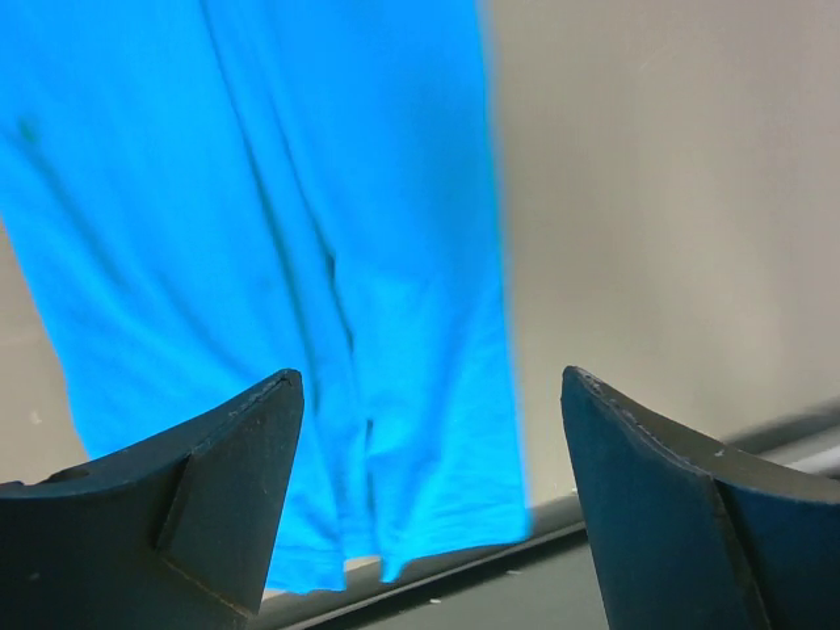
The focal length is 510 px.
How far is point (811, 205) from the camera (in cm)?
31.4
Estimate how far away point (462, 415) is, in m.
0.291
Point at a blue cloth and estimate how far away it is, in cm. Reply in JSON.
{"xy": [250, 187], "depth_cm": 24.3}
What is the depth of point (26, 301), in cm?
23.9
